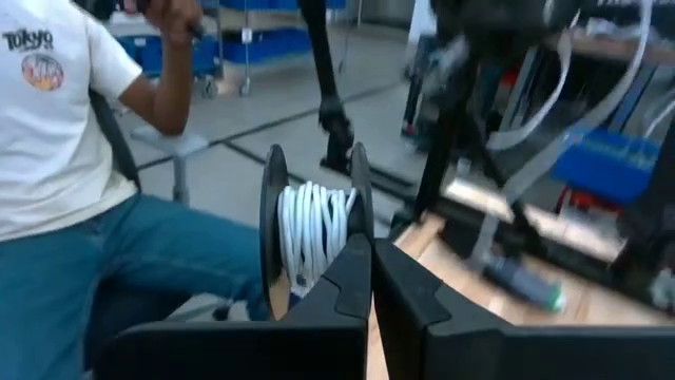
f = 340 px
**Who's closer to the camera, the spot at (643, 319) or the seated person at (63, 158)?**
The spot at (643, 319) is nearer.

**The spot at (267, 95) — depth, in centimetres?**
The camera is 369.2 centimetres from the spot at (267, 95).

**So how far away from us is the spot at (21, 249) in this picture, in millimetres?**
The spot at (21, 249) sits about 599 millimetres away.

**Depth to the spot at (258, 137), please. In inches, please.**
That's 109.0 inches.

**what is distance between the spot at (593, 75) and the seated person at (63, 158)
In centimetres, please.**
I'd say 328.8 centimetres.

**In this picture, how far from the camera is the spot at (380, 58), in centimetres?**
It's about 531.2 centimetres away.

